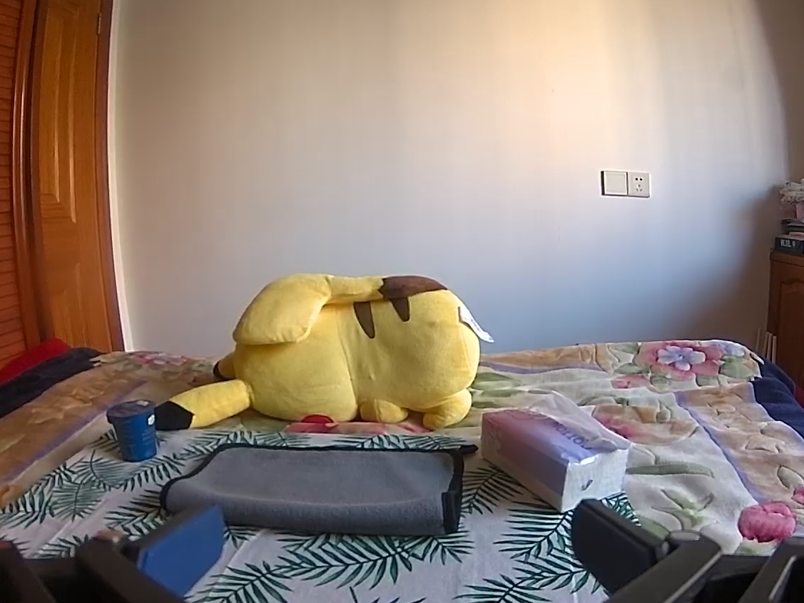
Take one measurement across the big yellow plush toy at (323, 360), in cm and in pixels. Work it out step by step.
Real size: about 20.8 cm
Edges: (323, 275), (323, 414)
Size in pixels = 414 - 275 = 139 px
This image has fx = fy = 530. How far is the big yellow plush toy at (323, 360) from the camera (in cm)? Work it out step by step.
Depth = focal length * real size / size in pixels = 530 * 20.8 / 139 = 79.3 cm
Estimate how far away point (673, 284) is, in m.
1.577
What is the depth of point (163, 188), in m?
1.738
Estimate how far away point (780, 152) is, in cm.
136.2
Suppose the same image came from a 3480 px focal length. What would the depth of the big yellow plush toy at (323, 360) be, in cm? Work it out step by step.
Depth = focal length * real size / size in pixels = 3480 * 20.8 / 139 = 520.7 cm
